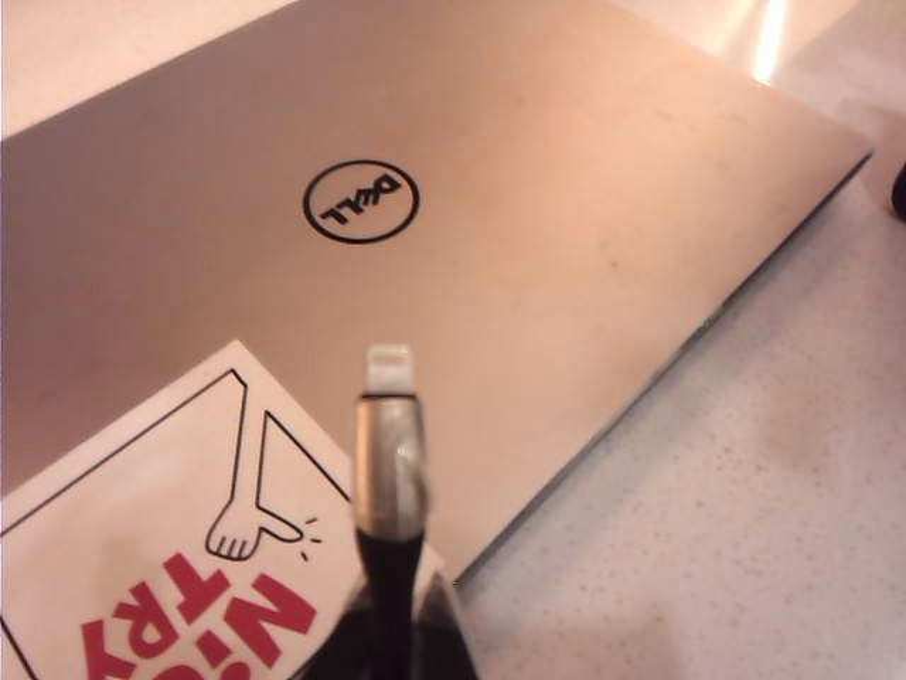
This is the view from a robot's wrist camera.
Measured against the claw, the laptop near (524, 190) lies right.
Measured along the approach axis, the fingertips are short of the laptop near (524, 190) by 6.4in.
